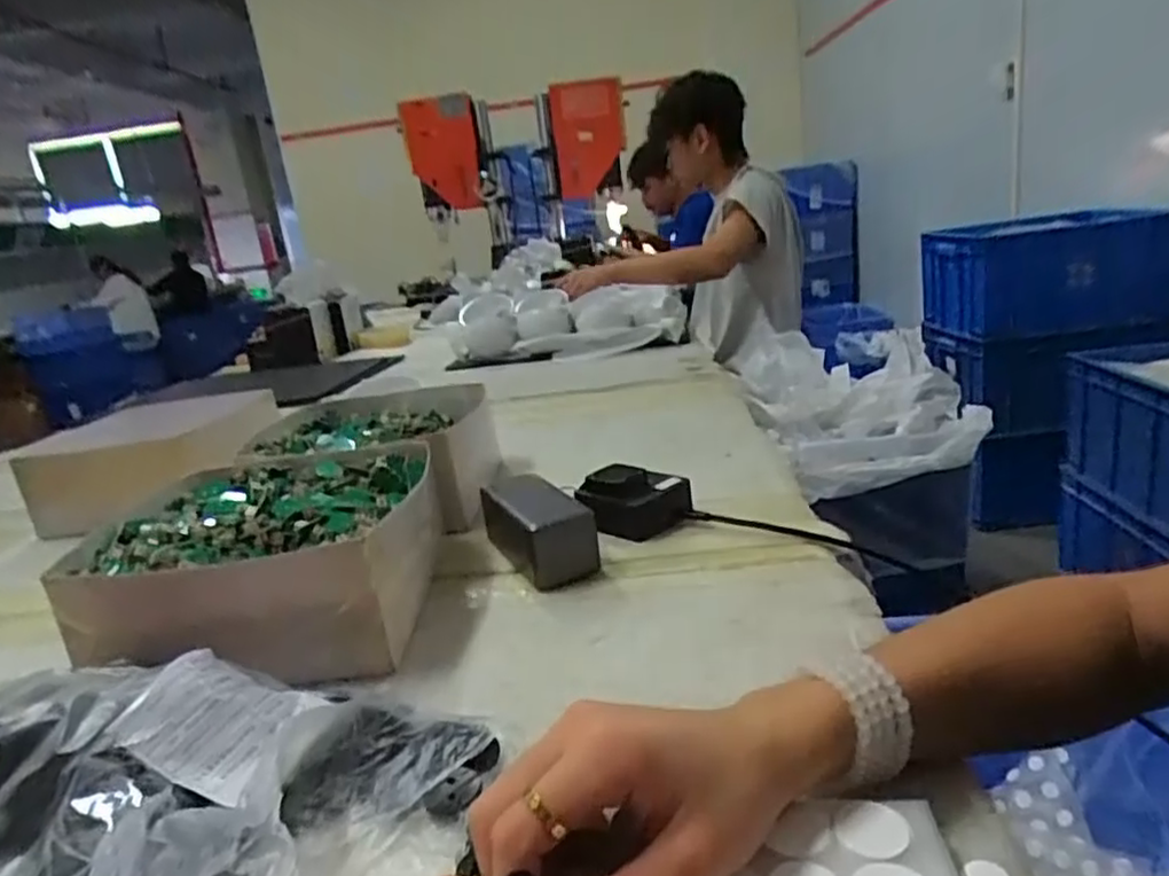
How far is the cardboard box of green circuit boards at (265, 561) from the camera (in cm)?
55.4
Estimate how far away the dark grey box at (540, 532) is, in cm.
60.0
